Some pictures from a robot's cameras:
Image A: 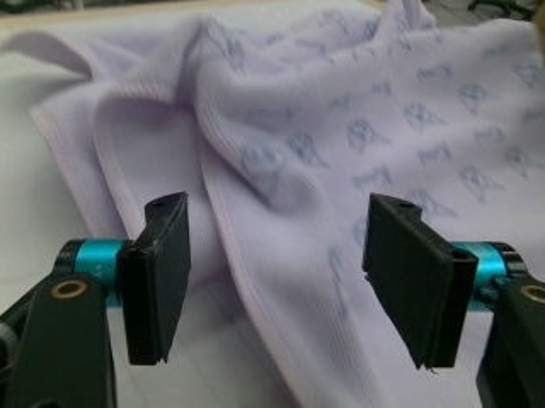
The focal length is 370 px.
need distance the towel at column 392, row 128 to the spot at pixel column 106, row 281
190 millimetres.
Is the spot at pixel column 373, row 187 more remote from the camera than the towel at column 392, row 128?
No.
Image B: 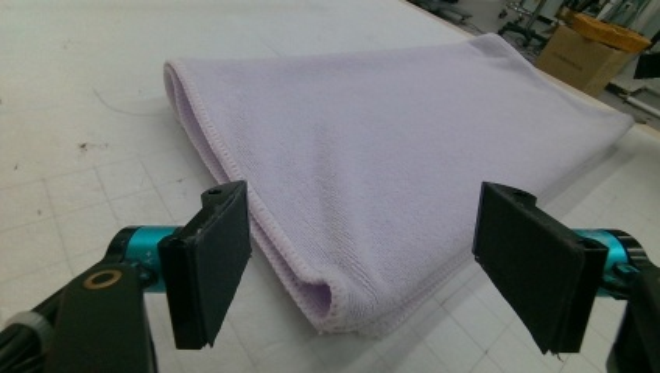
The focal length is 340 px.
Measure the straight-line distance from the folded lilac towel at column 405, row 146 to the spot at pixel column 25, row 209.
192 millimetres.
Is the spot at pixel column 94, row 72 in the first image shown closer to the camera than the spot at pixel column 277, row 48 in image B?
Yes.
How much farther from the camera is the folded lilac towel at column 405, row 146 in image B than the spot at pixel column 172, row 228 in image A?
135 millimetres.
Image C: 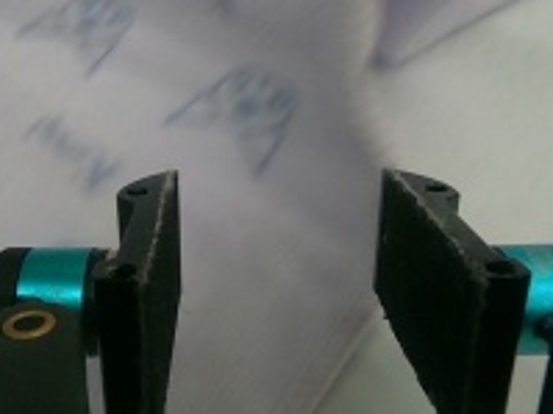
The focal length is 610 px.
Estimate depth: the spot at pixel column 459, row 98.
150 millimetres.
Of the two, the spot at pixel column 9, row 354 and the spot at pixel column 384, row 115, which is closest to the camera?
The spot at pixel column 9, row 354.
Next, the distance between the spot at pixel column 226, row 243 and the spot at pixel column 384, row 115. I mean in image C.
50 millimetres.
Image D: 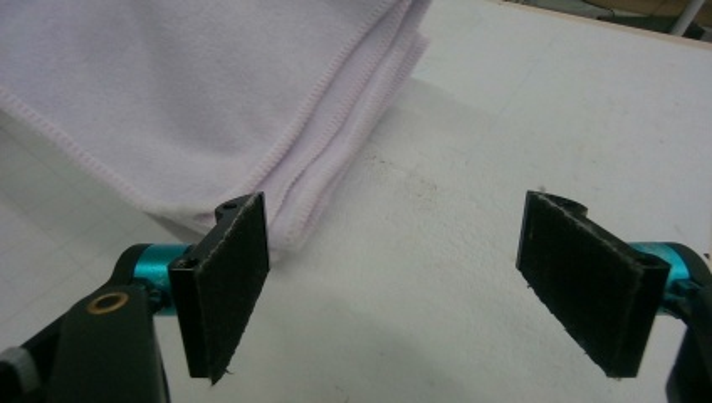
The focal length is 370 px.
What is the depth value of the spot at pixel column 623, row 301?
65 millimetres.
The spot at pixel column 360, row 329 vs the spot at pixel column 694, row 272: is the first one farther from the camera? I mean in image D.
Yes.
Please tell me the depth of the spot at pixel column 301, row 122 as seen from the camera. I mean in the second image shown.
207 millimetres.
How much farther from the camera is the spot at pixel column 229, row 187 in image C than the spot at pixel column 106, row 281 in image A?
63 millimetres.
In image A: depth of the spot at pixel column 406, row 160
208 millimetres.
